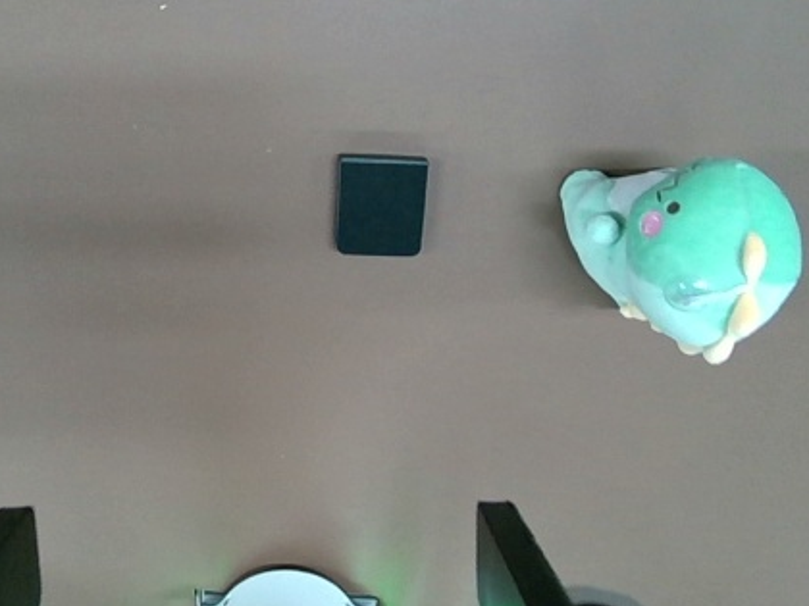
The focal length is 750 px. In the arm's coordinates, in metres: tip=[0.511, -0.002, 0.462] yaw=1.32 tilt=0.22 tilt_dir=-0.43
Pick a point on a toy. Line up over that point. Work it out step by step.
Toy: at (694, 245)
Where the gripper would land: (309, 134)
Offset right in the picture ≈ 0.240 m
Offset up in the picture ≈ -0.038 m
Picture right, in the arm's axes = (cos(yaw), sin(yaw)) = (cos(1.32), sin(1.32)) = (0.248, 0.969)
Picture up, in the arm's axes = (-sin(yaw), cos(yaw)) = (-0.969, 0.248)
Move = offset right × picture right + offset up × picture up = 0.240 × (0.248, 0.969) + (-0.038) × (-0.969, 0.248) = (0.096, 0.223) m
Target = tip + move = (0.511, -0.002) + (0.096, 0.223) = (0.607, 0.221) m
Distance to move = √(0.096² + 0.223²) = 0.243 m
Lined up to begin with (within 0.02 m)? 0.243 ≥ 0.02, so no
